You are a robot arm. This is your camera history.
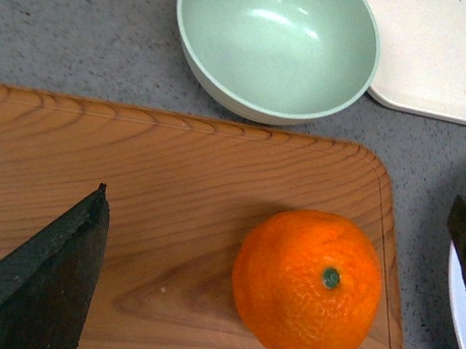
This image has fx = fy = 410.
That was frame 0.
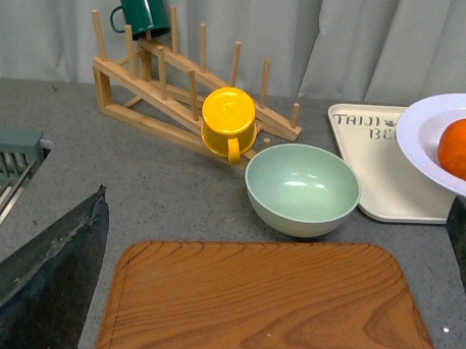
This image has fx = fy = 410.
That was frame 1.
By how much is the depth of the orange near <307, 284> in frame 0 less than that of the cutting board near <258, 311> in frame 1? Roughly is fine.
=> 21 centimeters.
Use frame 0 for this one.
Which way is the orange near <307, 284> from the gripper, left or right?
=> Right.
